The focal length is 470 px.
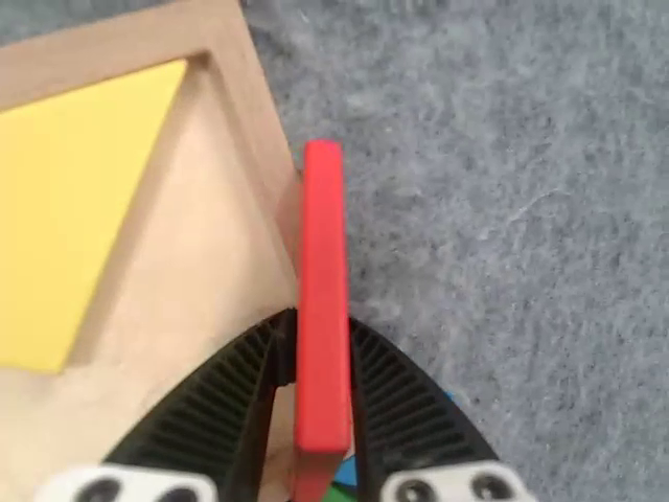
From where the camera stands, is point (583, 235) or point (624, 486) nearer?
point (583, 235)

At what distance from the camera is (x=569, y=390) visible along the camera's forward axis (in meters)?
0.204

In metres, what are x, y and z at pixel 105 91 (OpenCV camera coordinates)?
(-0.043, -0.030, 0.091)

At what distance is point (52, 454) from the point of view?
0.353 ft

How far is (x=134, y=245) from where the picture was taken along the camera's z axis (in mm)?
105

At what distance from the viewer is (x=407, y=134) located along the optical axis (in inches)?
5.56

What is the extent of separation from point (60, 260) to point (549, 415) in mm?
193

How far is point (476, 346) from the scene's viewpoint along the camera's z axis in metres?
0.172

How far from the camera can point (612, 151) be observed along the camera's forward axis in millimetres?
187

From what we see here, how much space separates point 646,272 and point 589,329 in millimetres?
42

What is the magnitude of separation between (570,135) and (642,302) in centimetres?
9.6

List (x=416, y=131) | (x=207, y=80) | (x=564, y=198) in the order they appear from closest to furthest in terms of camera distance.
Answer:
1. (x=207, y=80)
2. (x=416, y=131)
3. (x=564, y=198)

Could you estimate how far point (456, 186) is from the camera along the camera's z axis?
154 mm

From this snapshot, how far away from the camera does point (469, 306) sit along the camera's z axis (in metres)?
0.166

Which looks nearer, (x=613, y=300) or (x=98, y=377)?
(x=98, y=377)

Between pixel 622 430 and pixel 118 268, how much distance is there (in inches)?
9.50

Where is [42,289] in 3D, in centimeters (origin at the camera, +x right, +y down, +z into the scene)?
(-5.6, 0.8, 9.2)
